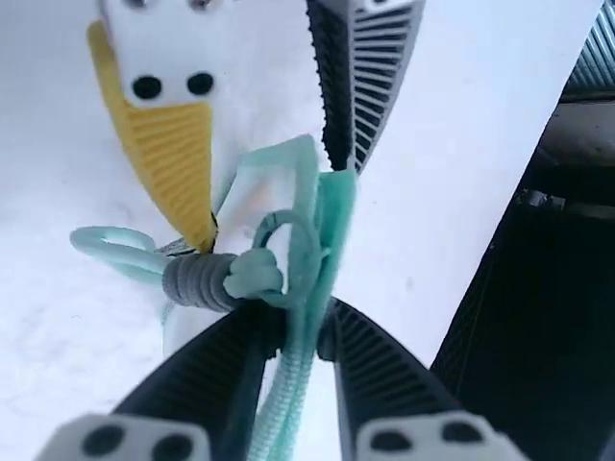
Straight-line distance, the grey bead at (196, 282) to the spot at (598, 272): 650 millimeters.
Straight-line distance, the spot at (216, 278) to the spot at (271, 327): 24 millimeters.
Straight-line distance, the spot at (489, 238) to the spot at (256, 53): 329 millimeters.
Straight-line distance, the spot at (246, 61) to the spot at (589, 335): 569 millimeters.
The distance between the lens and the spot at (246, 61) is 266 millimeters.
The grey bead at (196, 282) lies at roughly 141 millimeters from the camera.
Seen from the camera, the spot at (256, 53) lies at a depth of 268 millimeters.
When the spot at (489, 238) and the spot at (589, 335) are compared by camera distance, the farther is the spot at (589, 335).
